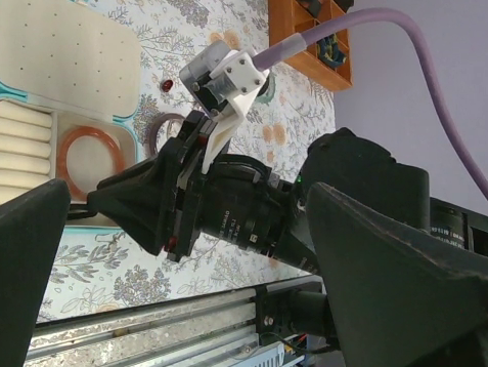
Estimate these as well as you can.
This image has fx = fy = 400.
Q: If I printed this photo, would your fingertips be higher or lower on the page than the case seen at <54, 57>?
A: Lower.
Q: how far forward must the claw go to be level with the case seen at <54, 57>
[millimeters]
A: About 210 millimeters.
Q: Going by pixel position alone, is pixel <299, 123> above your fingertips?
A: Yes.
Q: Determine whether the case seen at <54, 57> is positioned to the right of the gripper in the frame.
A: No.
